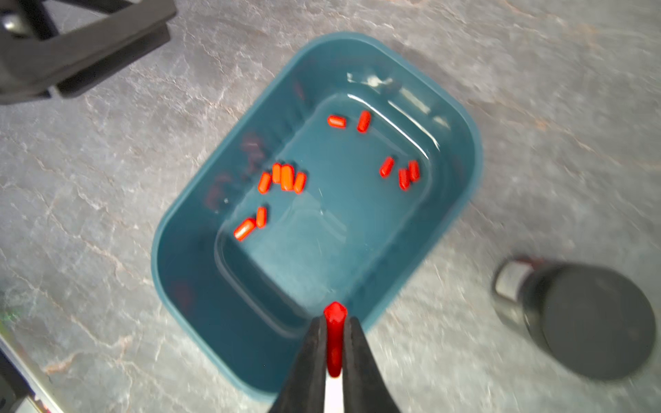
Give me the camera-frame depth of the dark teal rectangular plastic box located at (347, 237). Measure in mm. 224 millimeters
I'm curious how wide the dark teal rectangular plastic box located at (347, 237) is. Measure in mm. 165 millimeters
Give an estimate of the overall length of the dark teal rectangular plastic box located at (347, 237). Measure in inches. 9.4 inches
